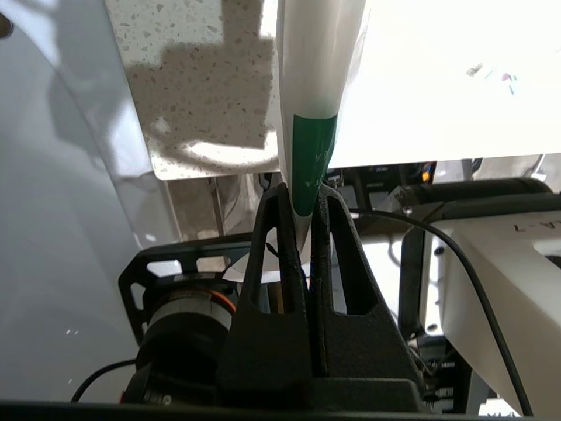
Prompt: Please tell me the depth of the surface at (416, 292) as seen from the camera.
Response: The depth at the surface at (416, 292) is 40.2 centimeters.

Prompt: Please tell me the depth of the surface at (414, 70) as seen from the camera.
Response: The depth at the surface at (414, 70) is 22.8 centimeters.

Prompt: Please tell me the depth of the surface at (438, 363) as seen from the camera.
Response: The depth at the surface at (438, 363) is 43.4 centimeters.

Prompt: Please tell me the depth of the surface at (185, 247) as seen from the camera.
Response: The depth at the surface at (185, 247) is 36.9 centimeters.

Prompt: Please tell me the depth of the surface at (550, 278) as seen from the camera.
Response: The depth at the surface at (550, 278) is 28.5 centimeters.

